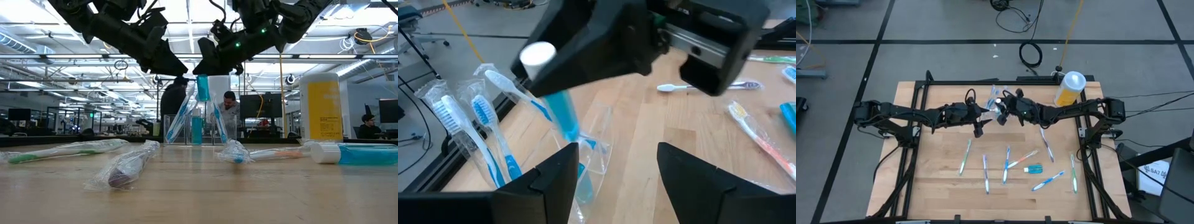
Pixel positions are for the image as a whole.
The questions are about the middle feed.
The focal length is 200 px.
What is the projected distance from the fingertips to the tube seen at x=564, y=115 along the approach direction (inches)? 2.1 inches
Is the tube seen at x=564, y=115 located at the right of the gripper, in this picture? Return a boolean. false
